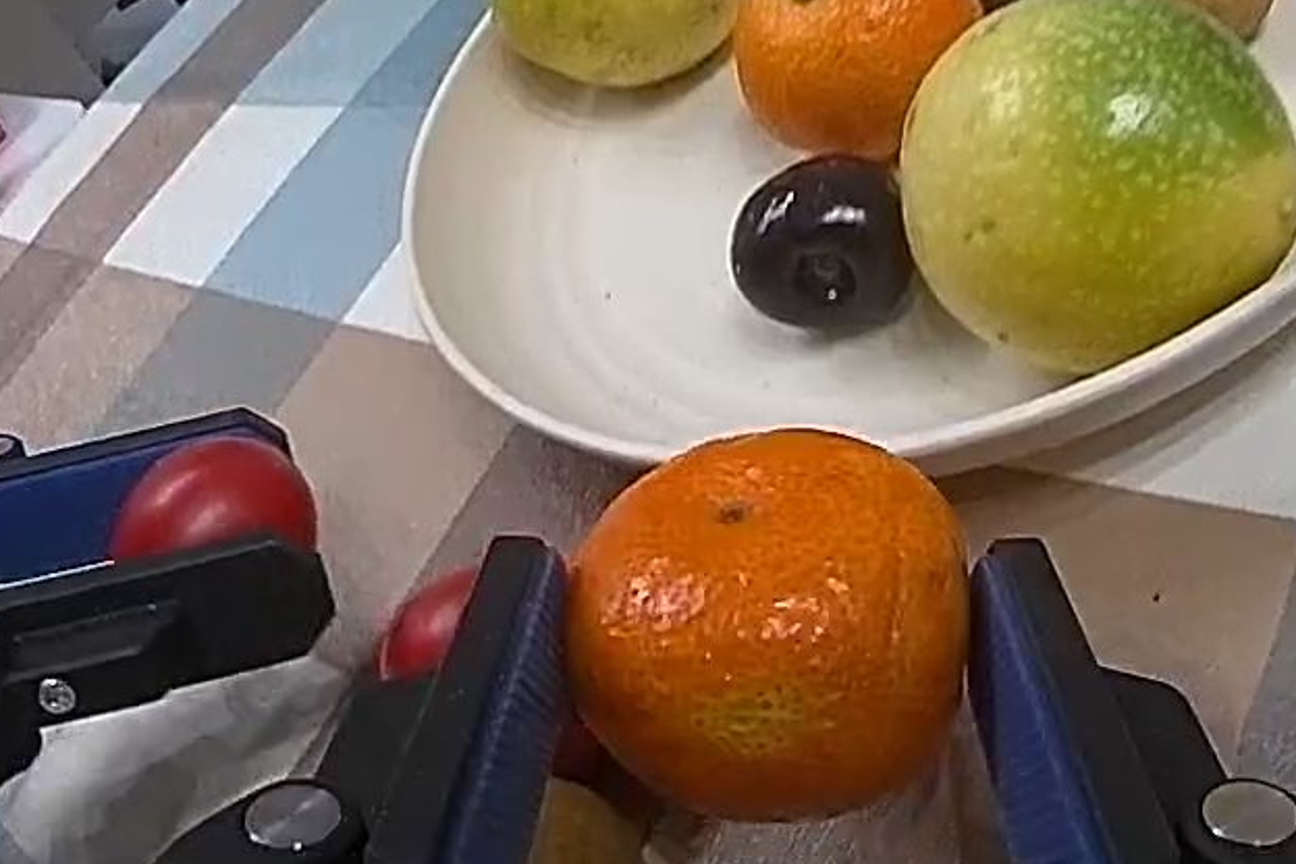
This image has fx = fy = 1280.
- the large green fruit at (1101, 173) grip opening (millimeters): 48
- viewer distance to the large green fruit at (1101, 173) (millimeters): 139
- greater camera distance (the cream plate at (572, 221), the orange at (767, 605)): cream plate
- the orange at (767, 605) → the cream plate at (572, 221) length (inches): 5.6
